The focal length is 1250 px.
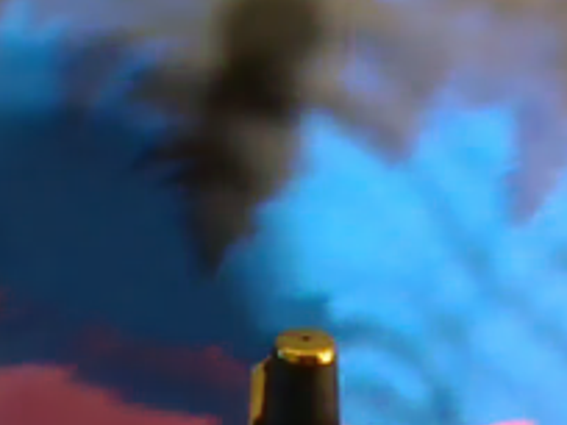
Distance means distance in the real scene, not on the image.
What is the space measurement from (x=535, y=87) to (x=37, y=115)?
0.450 feet

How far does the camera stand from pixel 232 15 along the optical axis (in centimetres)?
33.1

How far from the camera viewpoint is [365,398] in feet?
1.214

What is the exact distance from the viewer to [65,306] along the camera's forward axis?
339 mm

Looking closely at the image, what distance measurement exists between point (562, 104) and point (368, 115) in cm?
5.5

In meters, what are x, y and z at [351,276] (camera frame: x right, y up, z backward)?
(0.019, -0.018, -0.360)

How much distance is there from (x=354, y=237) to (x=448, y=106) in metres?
0.044

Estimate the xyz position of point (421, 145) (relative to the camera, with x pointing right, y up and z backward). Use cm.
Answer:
(3.7, 1.8, -35.5)

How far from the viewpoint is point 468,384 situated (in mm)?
378

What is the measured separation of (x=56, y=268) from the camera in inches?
13.21

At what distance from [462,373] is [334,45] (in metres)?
0.105

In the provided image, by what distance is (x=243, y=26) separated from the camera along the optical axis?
33.3 cm

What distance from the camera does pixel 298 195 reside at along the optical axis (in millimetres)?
349

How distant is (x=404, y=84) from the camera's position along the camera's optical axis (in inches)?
13.75

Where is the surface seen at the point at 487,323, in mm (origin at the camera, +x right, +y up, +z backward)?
(58, -32, -374)

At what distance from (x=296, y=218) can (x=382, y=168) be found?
27 mm

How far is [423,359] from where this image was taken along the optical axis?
0.372m

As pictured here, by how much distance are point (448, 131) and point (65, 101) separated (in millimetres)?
107
